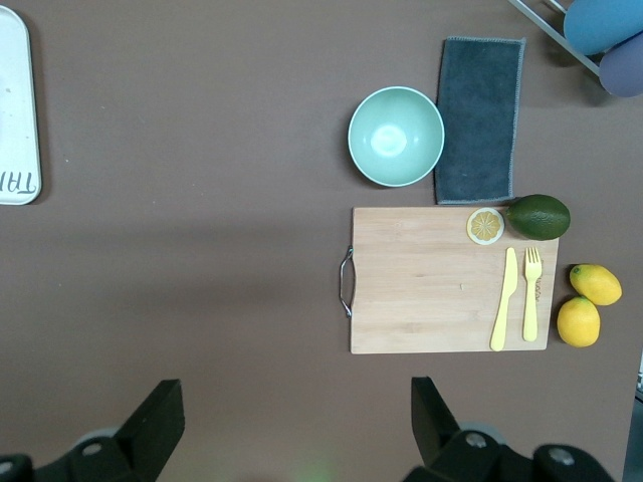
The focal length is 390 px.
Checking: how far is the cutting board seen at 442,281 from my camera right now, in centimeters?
61.0 cm

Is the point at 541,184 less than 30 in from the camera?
Yes

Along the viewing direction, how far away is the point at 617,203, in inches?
24.2 in

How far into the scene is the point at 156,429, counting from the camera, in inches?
4.9 in

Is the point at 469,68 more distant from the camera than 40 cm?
Yes

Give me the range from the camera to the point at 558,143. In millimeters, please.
592 mm

